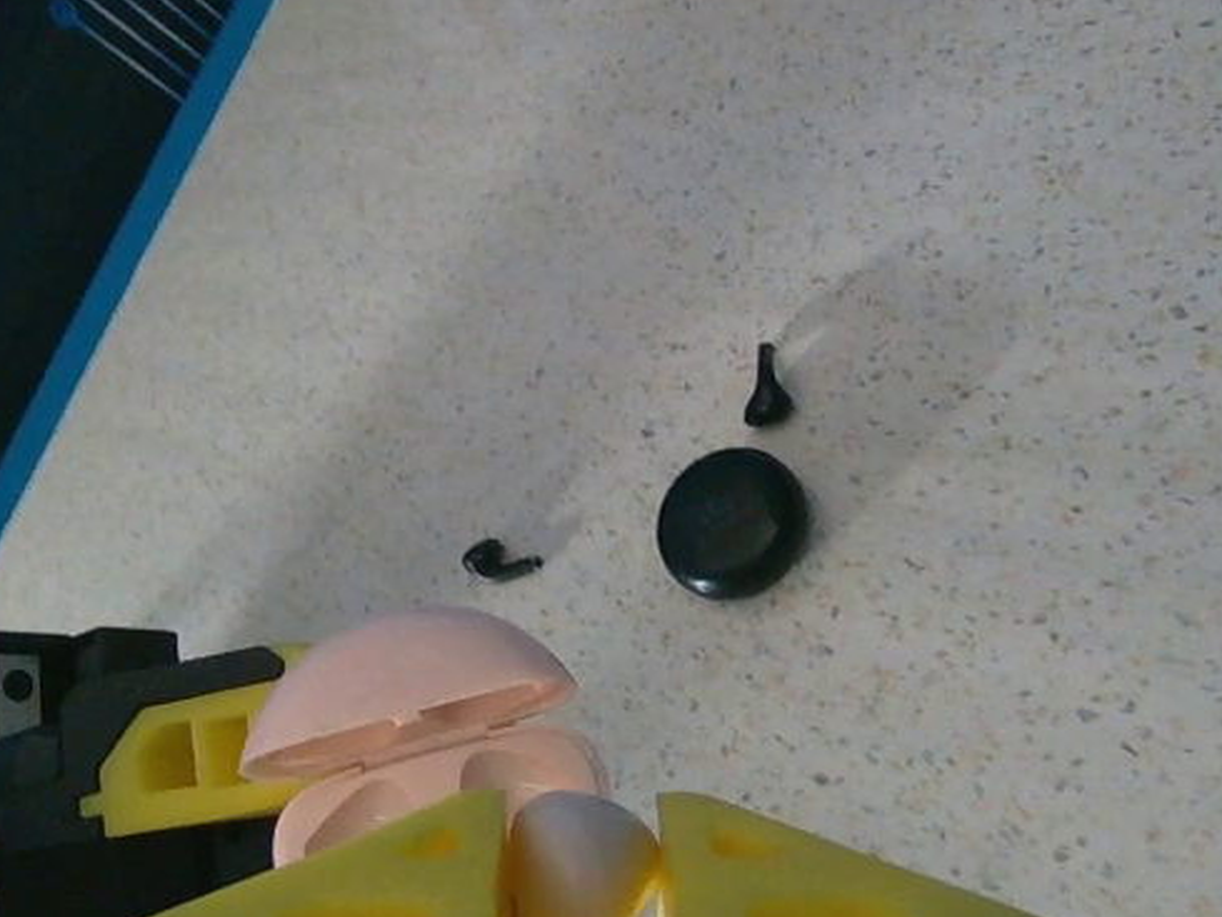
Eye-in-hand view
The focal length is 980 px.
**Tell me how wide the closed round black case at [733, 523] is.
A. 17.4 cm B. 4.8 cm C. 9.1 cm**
B

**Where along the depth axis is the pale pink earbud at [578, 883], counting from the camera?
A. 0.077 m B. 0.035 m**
A

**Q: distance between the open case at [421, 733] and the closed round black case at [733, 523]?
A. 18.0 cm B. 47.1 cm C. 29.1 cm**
A

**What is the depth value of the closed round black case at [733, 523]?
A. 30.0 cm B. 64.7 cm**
A

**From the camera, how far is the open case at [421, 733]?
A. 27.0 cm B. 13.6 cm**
B

